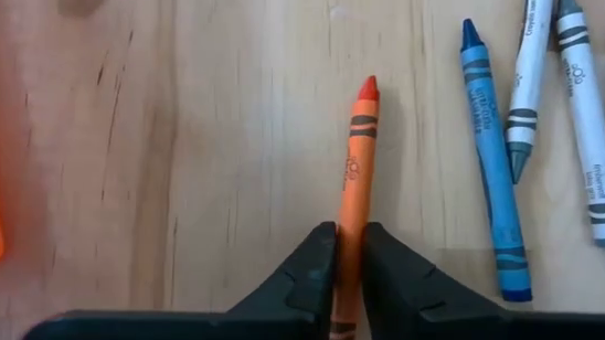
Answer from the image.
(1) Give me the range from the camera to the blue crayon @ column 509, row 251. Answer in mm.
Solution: 91 millimetres
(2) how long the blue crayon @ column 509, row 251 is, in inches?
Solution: 3.1 inches
